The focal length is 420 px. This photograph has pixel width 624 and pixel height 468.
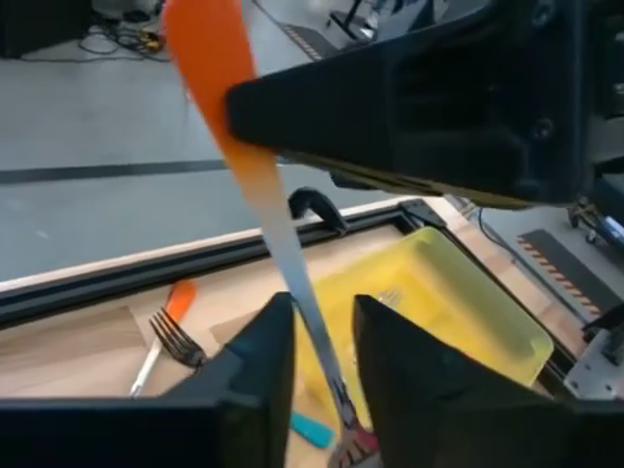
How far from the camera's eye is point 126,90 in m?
2.126

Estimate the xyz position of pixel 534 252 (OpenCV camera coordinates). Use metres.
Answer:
(1.447, 0.123, 2.822)

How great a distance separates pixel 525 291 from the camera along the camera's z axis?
2.120ft

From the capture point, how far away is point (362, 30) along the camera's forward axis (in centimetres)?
443.9

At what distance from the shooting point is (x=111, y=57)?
2.273 meters

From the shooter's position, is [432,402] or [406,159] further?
[406,159]

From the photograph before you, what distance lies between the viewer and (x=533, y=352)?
46.5cm

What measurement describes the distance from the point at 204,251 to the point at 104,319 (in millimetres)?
110

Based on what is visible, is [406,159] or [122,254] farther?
[122,254]

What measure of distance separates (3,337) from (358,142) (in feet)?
1.005

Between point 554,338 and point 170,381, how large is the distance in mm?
486

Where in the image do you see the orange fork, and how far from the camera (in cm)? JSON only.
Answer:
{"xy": [208, 78], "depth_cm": 9.2}

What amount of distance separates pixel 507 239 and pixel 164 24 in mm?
2973

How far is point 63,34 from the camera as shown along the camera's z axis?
215.4 cm

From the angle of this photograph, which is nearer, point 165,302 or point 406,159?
point 406,159

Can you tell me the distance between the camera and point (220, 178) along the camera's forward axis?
194.4cm

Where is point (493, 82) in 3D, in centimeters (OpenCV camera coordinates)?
(4.4, -3.7, 10.4)

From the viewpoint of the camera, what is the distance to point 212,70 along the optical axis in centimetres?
9.2
